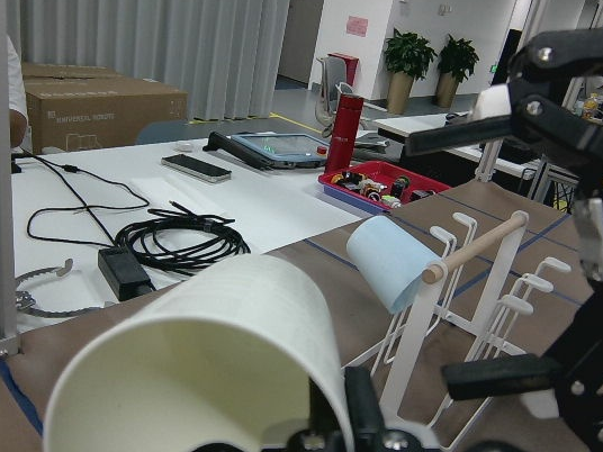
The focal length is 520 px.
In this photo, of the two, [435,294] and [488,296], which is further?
[488,296]

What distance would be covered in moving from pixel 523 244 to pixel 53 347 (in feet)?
2.770

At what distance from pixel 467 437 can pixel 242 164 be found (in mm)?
975

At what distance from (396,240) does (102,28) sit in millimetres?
3509

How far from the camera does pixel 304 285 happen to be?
7.34 inches

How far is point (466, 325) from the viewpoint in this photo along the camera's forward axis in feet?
2.272

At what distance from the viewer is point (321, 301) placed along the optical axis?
190 mm

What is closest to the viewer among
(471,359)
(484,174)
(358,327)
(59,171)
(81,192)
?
(471,359)

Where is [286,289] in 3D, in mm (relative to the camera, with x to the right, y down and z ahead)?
(-5, 20, 167)

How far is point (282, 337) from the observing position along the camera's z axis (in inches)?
5.08

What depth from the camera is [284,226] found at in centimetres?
106.9

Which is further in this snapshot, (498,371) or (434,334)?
(434,334)

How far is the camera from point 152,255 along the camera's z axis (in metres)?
0.840

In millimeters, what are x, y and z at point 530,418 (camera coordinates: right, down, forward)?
(245, 206, 560)

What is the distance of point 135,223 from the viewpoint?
924mm

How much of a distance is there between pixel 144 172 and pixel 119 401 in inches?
42.79

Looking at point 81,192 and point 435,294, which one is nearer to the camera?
point 435,294

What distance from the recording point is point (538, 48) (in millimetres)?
176

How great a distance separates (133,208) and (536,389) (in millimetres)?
926

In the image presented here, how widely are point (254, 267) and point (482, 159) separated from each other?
1.268 metres

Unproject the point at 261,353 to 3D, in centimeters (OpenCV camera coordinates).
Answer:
(-1.5, 4.8, 19.9)

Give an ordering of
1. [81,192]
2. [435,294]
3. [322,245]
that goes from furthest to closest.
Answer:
[81,192] → [322,245] → [435,294]

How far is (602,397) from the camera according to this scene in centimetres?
18.9
